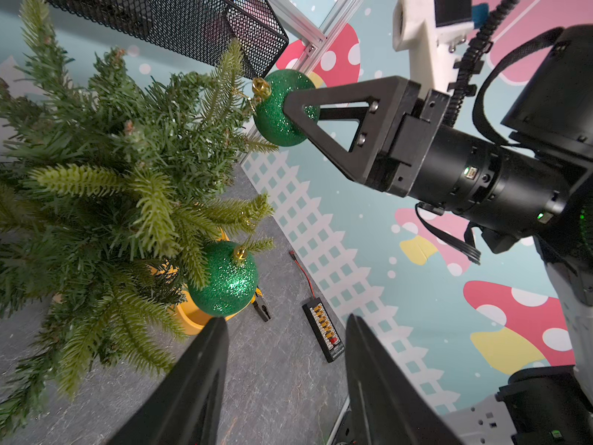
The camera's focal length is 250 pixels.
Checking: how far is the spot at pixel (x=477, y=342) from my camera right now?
64.3cm

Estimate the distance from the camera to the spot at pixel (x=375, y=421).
6.9cm

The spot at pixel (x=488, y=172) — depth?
17.6cm

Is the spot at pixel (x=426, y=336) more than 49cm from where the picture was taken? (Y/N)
Y

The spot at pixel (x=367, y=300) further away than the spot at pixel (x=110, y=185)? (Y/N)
Y

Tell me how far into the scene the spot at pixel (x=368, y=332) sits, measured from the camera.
8.3cm

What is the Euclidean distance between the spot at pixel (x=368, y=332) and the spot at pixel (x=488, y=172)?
15.6cm

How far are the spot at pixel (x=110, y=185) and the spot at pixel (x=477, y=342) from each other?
80.1cm

